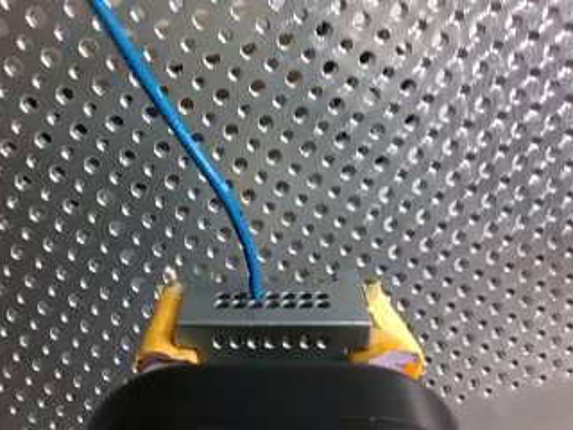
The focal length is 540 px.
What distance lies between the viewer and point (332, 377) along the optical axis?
82 millimetres

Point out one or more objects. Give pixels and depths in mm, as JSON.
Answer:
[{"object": "connector", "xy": [273, 310], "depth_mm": 116}]

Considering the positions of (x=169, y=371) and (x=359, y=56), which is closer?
(x=169, y=371)

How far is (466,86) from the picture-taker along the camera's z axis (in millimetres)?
310

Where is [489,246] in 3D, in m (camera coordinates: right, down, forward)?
(0.129, 0.020, 0.349)

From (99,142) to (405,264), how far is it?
0.657ft

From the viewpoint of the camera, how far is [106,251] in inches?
12.66

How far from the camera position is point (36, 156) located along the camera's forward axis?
29.7 centimetres

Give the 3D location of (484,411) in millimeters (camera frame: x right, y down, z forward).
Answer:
(146, 145, 402)

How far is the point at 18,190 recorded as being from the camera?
0.301 metres

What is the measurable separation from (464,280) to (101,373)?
248 mm

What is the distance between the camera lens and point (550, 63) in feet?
1.012

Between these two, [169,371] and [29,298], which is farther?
[29,298]

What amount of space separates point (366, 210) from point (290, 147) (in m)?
0.062

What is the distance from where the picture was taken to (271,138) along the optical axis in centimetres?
30.6

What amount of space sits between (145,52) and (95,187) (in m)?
0.081

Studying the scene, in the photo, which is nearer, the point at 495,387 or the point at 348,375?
the point at 348,375

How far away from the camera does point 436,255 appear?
34.7 cm
